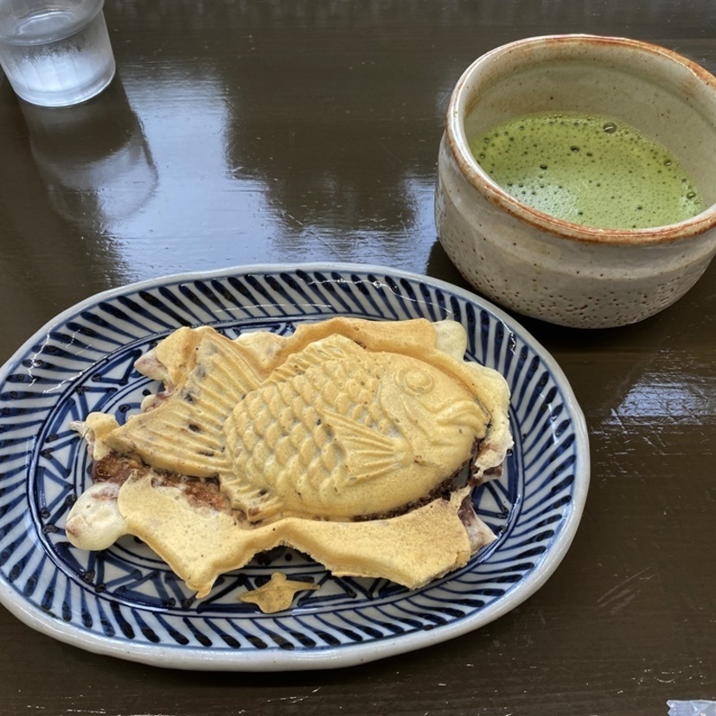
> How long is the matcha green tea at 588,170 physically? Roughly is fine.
102 mm
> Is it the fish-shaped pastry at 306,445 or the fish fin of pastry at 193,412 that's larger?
The fish-shaped pastry
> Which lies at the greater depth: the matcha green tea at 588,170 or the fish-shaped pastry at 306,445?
The matcha green tea
